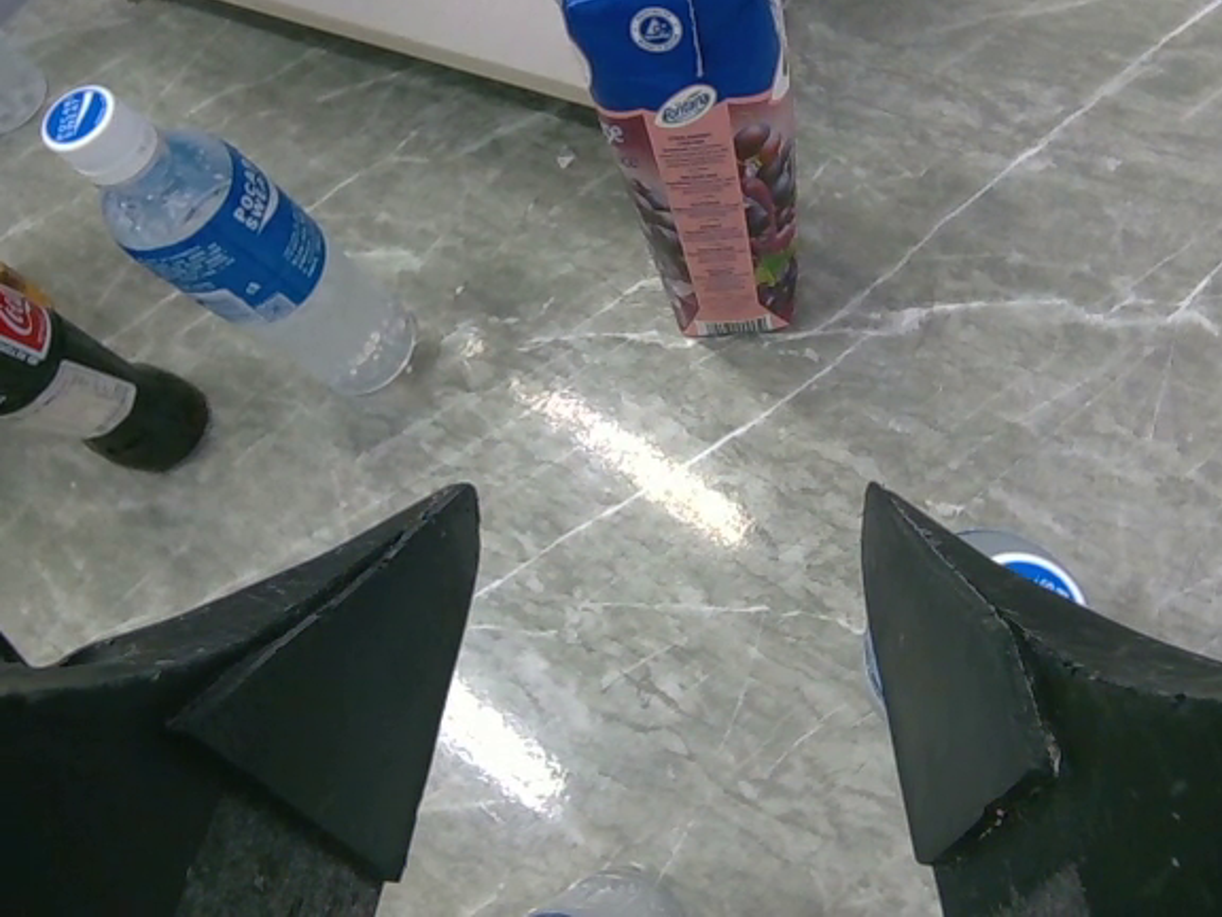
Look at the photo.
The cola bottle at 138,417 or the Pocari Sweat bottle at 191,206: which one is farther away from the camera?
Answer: The more distant is the cola bottle.
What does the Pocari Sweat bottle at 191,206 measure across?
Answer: Close to 61mm.
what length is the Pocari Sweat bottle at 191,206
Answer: I make the Pocari Sweat bottle at 191,206 about 205mm.
